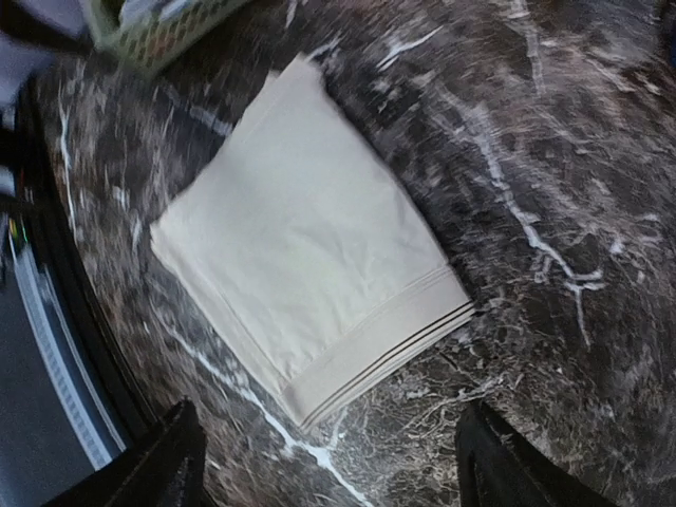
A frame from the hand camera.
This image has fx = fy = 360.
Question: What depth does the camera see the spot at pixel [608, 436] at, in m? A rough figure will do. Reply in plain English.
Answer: The spot at pixel [608, 436] lies at roughly 0.19 metres from the camera.

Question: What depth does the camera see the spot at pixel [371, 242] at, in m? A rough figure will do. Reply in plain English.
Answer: The spot at pixel [371, 242] lies at roughly 0.24 metres from the camera.

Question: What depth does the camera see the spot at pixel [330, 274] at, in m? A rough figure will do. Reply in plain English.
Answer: The spot at pixel [330, 274] lies at roughly 0.25 metres from the camera.

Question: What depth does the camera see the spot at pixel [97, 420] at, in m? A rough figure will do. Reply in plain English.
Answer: The spot at pixel [97, 420] lies at roughly 0.29 metres from the camera.

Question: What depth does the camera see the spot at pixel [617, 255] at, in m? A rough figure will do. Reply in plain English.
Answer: The spot at pixel [617, 255] lies at roughly 0.21 metres from the camera.

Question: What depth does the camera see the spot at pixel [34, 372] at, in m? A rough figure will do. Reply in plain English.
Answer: The spot at pixel [34, 372] lies at roughly 0.32 metres from the camera.

